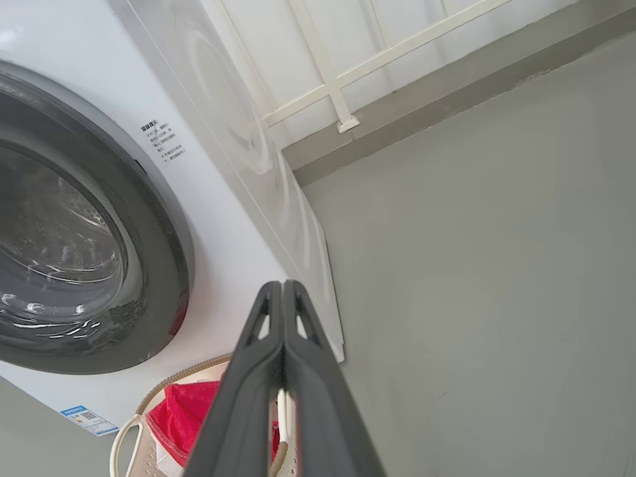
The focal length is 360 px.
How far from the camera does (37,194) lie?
1.414ft

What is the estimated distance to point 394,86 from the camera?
4.389 feet

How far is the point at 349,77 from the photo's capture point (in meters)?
1.156

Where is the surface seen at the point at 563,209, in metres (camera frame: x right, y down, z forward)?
(0.418, -0.050, 0.668)

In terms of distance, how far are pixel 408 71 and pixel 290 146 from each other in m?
0.490

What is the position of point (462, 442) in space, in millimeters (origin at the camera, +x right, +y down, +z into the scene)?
(177, 251, 470)

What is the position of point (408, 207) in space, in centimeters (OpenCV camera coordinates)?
(20.6, -7.1, 87.3)

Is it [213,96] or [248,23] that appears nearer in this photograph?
[213,96]

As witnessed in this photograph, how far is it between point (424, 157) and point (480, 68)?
1.373 feet

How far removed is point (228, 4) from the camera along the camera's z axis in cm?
107.3

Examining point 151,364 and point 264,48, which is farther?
point 264,48

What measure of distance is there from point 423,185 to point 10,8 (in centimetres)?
83.0

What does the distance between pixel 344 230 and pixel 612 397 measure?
58.5 centimetres

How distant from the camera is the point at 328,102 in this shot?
4.142 ft

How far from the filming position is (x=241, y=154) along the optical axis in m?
0.518

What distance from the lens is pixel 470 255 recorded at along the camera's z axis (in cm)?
68.6

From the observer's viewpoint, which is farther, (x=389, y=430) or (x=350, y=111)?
(x=350, y=111)

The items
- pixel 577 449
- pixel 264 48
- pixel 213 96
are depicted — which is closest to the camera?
pixel 577 449

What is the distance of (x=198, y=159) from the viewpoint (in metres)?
0.398

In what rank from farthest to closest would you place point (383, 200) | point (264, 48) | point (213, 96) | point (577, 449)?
point (264, 48)
point (383, 200)
point (213, 96)
point (577, 449)

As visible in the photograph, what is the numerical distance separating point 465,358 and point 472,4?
1.143 metres

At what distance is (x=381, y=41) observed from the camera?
1215 mm

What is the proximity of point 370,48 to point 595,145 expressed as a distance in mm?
750
